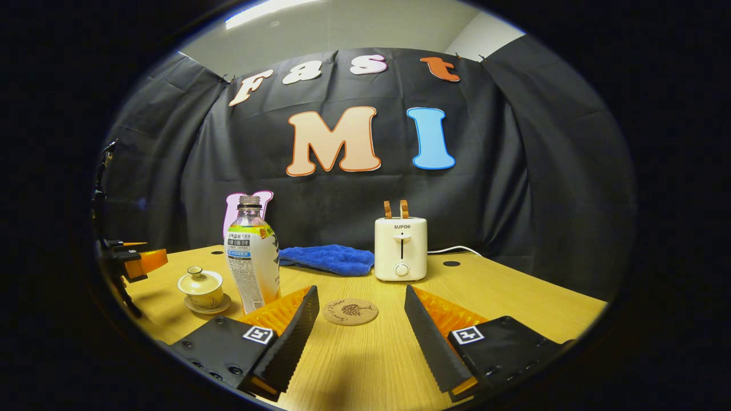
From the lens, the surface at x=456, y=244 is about 696 millimeters away.
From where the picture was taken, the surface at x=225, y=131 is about 778 millimeters away.
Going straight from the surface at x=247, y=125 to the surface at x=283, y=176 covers 456 millimeters.
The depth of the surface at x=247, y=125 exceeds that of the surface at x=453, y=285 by 362 millimeters.
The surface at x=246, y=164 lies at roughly 780 millimeters from the camera.
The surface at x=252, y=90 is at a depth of 745 millimeters.
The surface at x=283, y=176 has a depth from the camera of 762 millimeters.
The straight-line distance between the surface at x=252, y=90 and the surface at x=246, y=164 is 599 millimeters.
